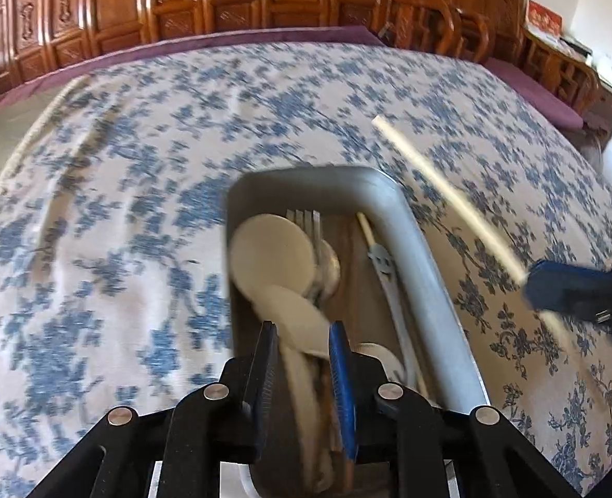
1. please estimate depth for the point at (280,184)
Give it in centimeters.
22.9 cm
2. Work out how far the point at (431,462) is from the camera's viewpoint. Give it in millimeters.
51 mm
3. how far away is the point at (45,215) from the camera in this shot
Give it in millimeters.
248 mm
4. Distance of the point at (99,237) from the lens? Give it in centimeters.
24.2 cm
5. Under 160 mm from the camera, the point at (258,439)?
yep
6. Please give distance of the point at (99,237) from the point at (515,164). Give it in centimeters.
49.9 cm
